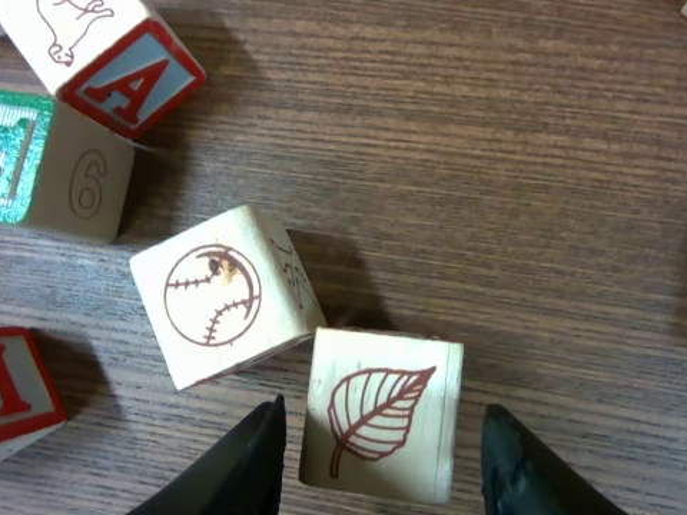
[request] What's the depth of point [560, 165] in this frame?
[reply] Roughly 0.12 m.
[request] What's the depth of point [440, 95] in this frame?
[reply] Roughly 0.13 m.
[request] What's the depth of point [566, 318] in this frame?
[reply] Roughly 0.12 m.
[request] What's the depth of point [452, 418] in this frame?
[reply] Roughly 0.09 m.
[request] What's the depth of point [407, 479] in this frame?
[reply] Roughly 0.09 m.
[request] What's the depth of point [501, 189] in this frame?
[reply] Roughly 0.12 m.
